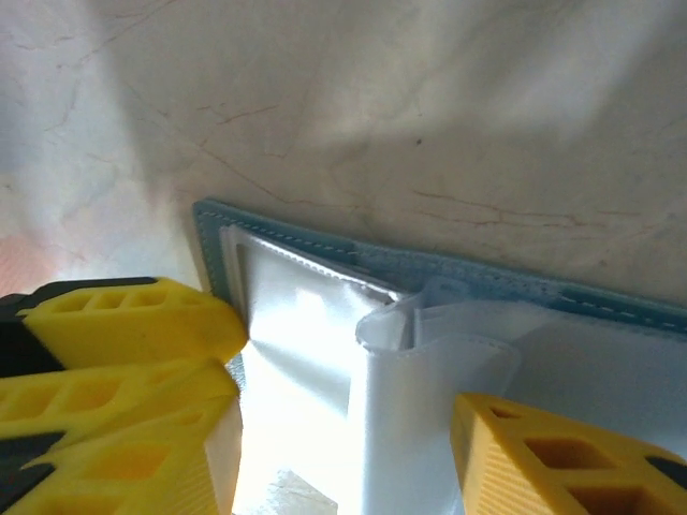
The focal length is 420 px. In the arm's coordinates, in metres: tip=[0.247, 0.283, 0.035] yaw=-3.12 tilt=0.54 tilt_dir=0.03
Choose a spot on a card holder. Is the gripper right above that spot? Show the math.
Card holder: at (322, 252)
Where the gripper would land: (355, 404)
Error right in the picture ≈ -0.019 m
Error up in the picture ≈ 0.026 m
Picture right, in the arm's axes = (cos(yaw), sin(yaw)) = (cos(-3.12), sin(-3.12)) = (-1.000, -0.022)
Picture up, in the arm's axes = (-sin(yaw), cos(yaw)) = (0.022, -1.000)
Move = error right × picture right + error up × picture up = -0.019 × (-1.000, -0.022) + 0.026 × (0.022, -1.000) = (0.020, -0.026) m
Goal = tip + move = (0.247, 0.283) + (0.020, -0.026) = (0.267, 0.257) m
Length of the move = √(0.020² + (-0.026)²) = 0.033 m
Lined up (within 0.02 m)? 0.033 ≥ 0.02, so no
